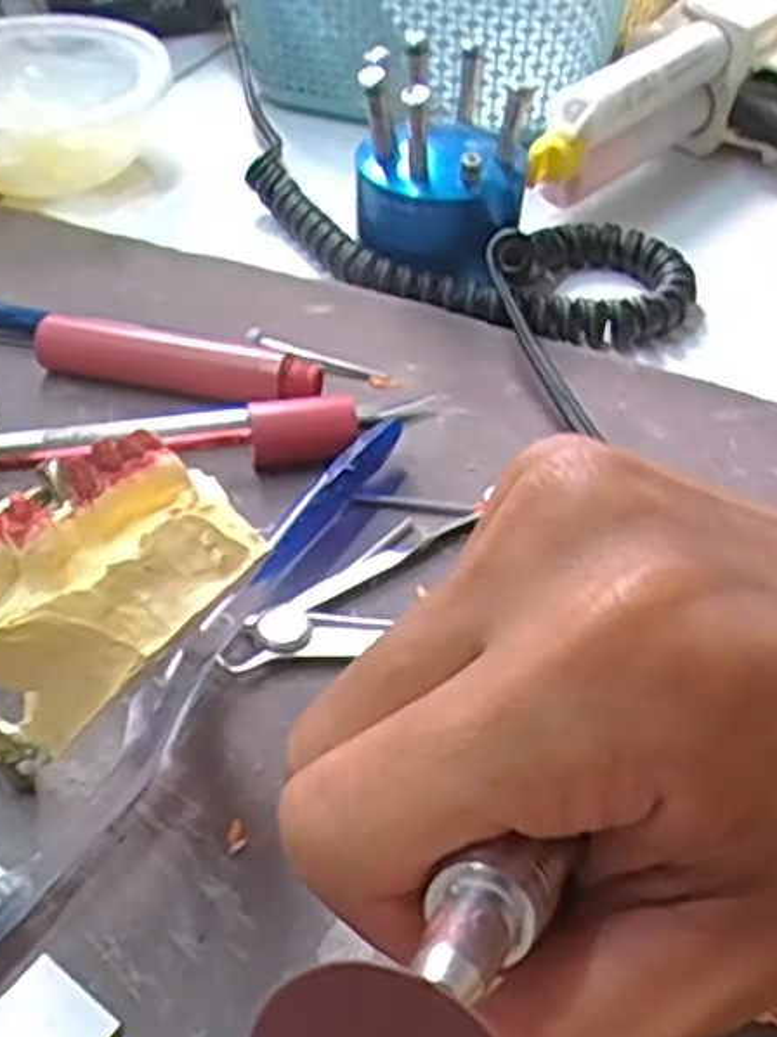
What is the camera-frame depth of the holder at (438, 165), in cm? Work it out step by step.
Opposite edges: (422, 31), (422, 271)
True span across the view ≈ 8.1 cm
Span in pixels = 271 - 31 = 240 px
Focal length ≈ 1100 px
Distance from the camera = focal length * true span / span in pixels = 1100 * 8.1 / 240 = 37.1 cm
